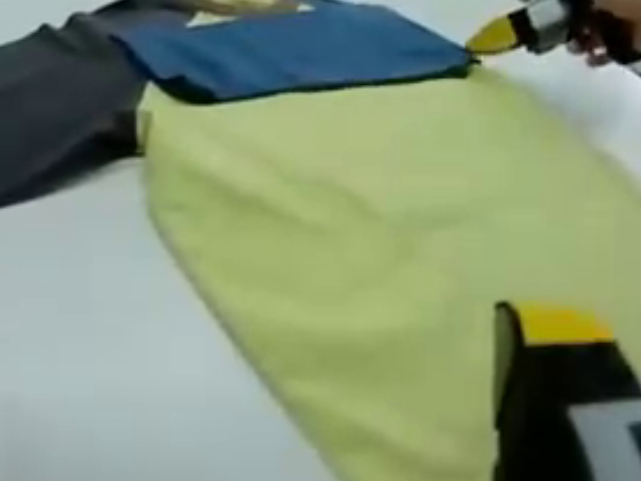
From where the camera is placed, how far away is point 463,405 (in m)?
0.185

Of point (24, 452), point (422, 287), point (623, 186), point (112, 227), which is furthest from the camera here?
point (623, 186)

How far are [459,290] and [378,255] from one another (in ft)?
0.143

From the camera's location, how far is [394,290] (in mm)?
215

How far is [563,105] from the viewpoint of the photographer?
1.482 feet

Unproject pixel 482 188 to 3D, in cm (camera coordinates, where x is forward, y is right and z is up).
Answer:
(29.2, 10.1, 2.7)

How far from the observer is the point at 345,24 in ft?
1.322

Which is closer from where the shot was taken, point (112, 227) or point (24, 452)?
point (24, 452)

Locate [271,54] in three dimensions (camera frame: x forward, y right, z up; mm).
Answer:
(322, -33, 130)

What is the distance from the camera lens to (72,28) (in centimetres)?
28.0

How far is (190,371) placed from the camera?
0.162 m

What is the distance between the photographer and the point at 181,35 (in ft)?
0.991

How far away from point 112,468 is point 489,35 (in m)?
0.432

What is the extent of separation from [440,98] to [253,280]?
243mm

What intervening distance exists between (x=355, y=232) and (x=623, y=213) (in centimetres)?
24.1

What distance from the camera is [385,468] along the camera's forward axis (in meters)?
0.158

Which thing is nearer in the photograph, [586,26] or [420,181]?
[420,181]

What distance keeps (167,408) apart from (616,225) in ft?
1.037

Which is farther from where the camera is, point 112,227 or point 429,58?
point 429,58

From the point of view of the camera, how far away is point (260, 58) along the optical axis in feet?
1.027

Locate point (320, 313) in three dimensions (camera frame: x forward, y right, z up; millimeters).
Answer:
(195, 1, -29)

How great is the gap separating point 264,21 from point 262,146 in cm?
16.5

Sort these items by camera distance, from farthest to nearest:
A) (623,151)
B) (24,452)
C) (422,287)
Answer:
(623,151) → (422,287) → (24,452)
